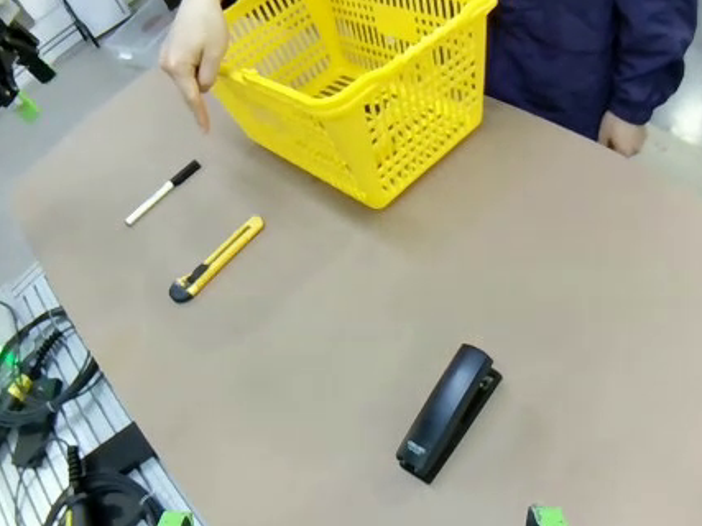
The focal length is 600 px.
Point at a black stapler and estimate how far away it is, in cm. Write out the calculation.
Position in the image: (449, 411)
Opposite edges: (410, 472), (486, 354)
Span in pixels = √((486 − 410)² + (472 − 354)²) = 140 px
Real span ≈ 11.6 cm
Depth = focal length × real span ÷ span in pixels = 600 × 11.6 ÷ 140 = 49.7 cm
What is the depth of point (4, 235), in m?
2.687
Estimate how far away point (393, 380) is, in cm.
56.1
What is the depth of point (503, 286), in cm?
58.0
